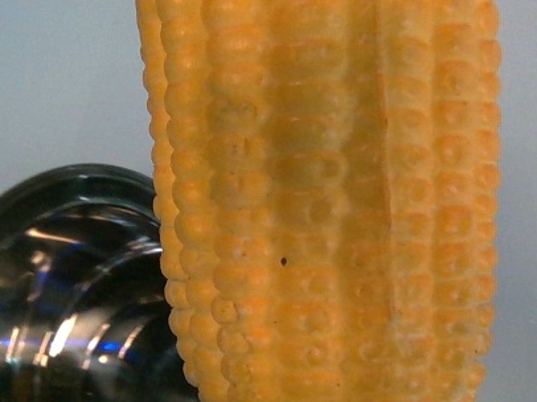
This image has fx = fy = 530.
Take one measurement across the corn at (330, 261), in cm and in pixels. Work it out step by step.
Actual size ≈ 4.4 cm
Edges: (162, 261), (495, 261)
Apparent size = 495 − 162 = 333 px
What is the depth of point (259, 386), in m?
0.06
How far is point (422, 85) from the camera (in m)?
0.06
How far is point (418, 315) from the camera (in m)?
0.06
